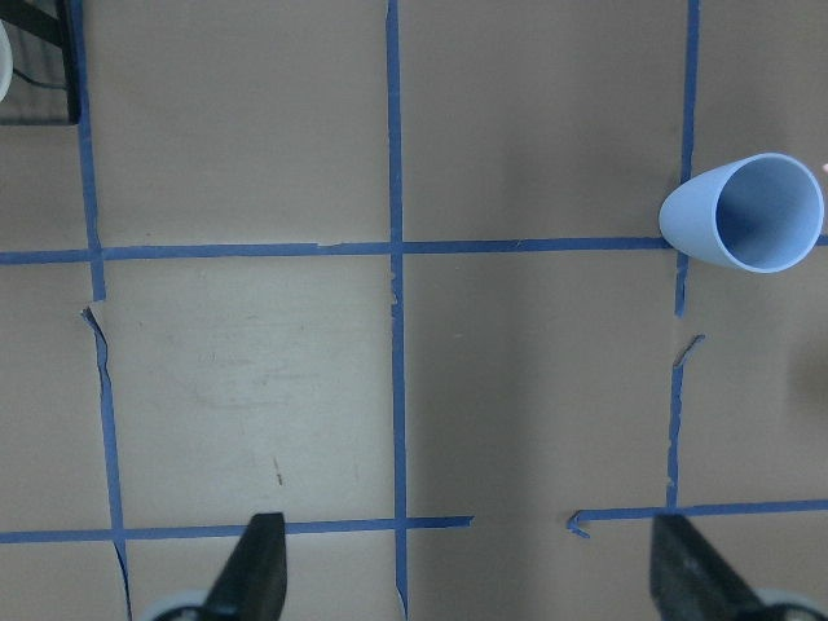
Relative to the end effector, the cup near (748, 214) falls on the right.
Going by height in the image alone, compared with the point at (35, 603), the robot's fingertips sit higher.
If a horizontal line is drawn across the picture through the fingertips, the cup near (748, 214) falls above it.
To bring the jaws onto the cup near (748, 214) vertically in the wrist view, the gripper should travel 9.9 cm up.
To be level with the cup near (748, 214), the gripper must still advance 32.7 cm.
